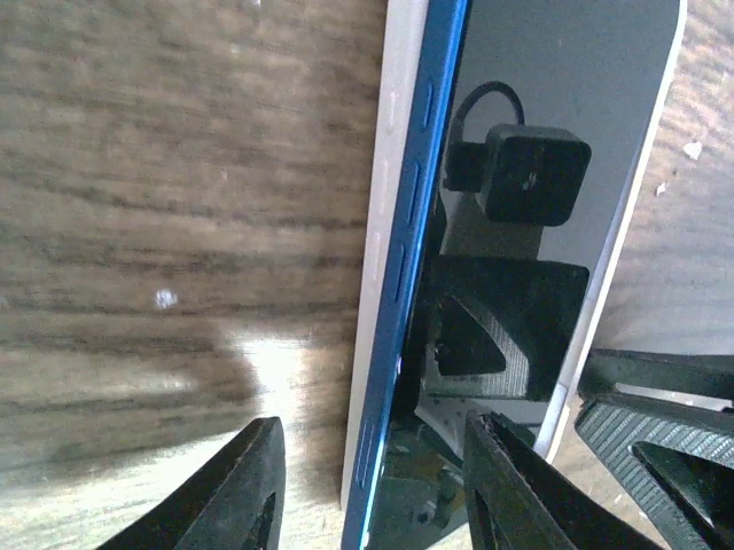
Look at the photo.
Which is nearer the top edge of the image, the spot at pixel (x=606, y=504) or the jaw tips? The jaw tips are closer to the top edge than the spot at pixel (x=606, y=504).
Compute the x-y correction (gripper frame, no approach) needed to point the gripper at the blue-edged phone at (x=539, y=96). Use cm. You'd move 3.3 cm to the right and 6.7 cm up.
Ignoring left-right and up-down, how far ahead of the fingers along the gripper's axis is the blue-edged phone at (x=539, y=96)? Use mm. 24 mm ahead.
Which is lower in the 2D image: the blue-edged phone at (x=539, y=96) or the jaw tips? The jaw tips are lower in the 2D image.
